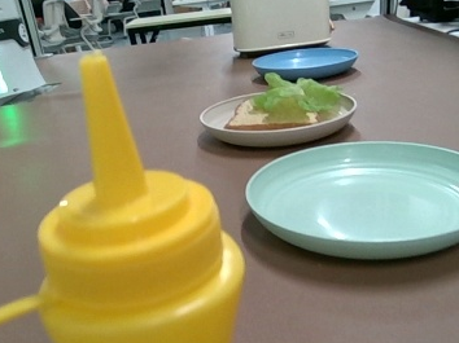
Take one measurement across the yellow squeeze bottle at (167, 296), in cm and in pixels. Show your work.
Actual span ~ 4.0 cm
Edges: (40, 306), (239, 291)
Span in pixels = sqrt((239 - 40)**2 + (306 - 291)**2) = 200 px
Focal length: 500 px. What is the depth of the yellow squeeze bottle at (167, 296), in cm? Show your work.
Depth = focal length * actual span / span in pixels = 500 * 4.0 / 200 = 10.0 cm
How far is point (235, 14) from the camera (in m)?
1.148
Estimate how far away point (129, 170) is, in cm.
9.9
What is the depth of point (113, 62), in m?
1.323
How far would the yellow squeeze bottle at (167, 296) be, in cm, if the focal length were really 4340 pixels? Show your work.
Depth = focal length * actual span / span in pixels = 4340 * 4.0 / 200 = 86.8 cm
